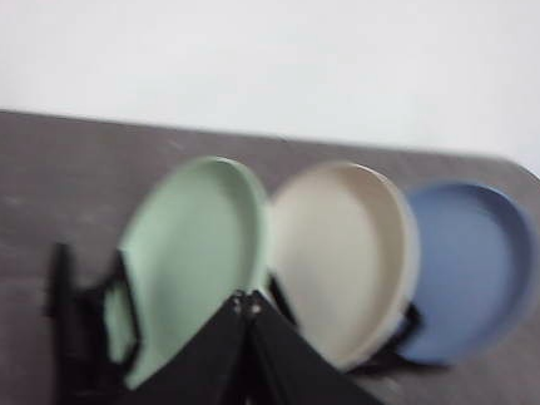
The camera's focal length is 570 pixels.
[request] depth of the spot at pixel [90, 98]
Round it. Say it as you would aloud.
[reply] Seventy-seven centimetres
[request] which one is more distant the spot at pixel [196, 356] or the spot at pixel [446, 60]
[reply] The spot at pixel [446, 60]
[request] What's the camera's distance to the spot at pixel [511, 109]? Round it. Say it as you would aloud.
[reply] One hundred six centimetres
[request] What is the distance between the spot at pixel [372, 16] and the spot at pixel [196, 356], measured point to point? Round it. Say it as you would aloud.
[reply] Eighty-one centimetres
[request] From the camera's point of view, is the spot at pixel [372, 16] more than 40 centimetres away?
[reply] Yes
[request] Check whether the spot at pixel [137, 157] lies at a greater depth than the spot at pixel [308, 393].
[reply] Yes
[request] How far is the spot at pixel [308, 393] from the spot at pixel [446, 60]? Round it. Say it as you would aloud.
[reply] Ninety-three centimetres
